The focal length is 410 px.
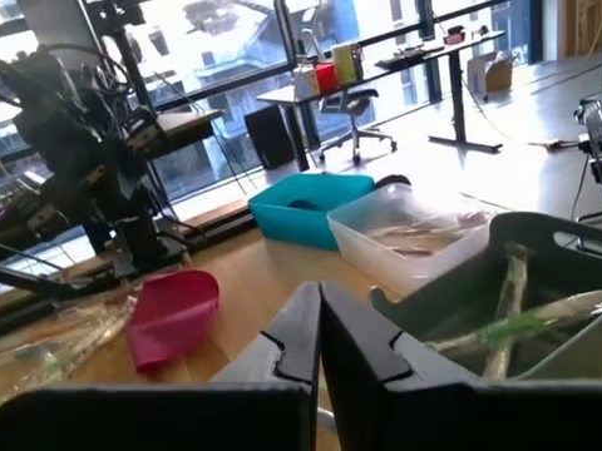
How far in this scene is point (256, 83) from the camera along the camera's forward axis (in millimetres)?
3628

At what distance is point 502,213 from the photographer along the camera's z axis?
0.41 metres

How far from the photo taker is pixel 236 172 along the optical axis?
3761 mm

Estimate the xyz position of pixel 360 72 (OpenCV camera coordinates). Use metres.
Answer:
(0.349, -0.910, 2.419)

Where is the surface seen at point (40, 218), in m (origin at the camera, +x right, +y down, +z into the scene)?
(-0.279, -0.007, 0.423)

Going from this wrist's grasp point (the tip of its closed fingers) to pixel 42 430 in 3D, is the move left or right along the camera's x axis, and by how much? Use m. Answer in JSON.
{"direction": "left", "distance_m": 0.028}

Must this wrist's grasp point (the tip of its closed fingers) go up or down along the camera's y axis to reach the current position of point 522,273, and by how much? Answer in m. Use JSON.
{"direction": "down", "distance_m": 0.028}

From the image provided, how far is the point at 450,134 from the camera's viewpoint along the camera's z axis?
134.51 inches

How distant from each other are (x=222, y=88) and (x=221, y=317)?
3368mm

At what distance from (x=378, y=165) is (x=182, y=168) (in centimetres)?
175.4

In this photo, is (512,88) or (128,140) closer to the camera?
(128,140)

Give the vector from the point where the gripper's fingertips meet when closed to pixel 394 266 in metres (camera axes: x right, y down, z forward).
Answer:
(0.092, 0.025, 0.328)

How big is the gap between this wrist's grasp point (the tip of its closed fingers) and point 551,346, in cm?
31.7

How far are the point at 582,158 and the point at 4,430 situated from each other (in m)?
3.06

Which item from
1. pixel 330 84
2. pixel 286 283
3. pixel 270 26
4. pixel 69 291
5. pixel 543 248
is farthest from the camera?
pixel 270 26

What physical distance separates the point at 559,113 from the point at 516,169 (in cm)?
112.1

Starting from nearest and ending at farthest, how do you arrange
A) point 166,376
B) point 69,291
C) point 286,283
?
point 166,376 < point 286,283 < point 69,291

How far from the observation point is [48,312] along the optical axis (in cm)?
61.3

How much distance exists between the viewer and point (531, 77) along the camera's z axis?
4.58 m

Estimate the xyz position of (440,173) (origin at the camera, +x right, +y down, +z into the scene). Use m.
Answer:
(0.965, -0.361, 2.857)

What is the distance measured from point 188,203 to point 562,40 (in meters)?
4.50

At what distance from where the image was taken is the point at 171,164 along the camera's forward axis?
11.987 ft

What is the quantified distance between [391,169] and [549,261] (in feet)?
9.32

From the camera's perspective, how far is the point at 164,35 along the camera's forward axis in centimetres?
330.0

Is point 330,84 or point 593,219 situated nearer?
point 593,219

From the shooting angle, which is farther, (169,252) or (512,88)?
(512,88)

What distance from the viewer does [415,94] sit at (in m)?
4.12
